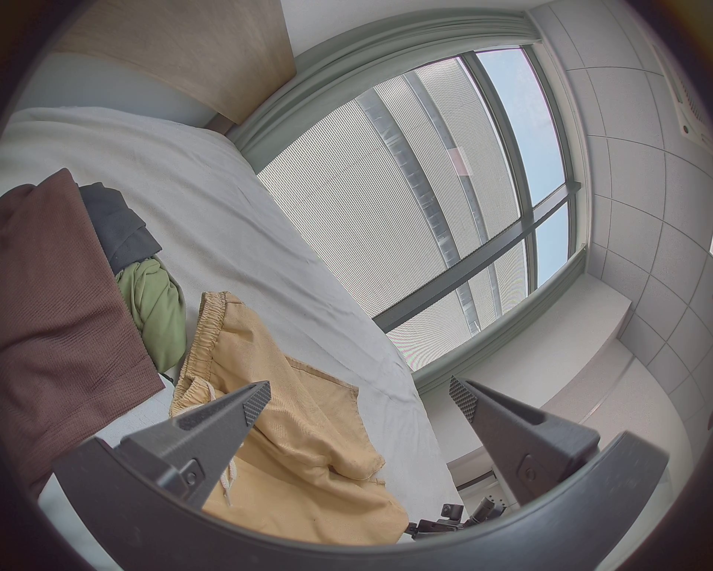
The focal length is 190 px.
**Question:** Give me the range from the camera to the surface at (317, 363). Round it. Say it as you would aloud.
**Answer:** Forty-five centimetres.

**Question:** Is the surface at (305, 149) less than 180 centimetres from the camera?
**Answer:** Yes.

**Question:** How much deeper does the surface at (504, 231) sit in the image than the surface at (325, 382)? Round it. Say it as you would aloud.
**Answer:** Ninety-seven centimetres.

